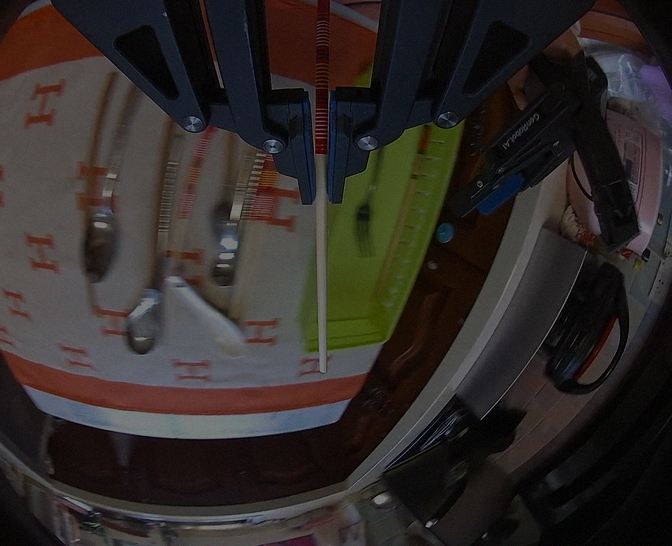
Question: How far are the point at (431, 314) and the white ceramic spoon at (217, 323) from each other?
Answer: About 392 millimetres

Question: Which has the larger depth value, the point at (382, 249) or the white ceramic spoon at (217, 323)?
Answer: The point at (382, 249)

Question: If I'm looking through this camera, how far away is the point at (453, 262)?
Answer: About 429 millimetres

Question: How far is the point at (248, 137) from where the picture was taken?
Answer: About 76 millimetres

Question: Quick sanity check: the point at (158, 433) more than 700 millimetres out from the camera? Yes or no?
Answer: No

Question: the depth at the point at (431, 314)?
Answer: About 473 millimetres

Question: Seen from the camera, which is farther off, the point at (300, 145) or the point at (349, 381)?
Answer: The point at (349, 381)

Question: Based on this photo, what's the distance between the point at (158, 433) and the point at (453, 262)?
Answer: About 634 millimetres

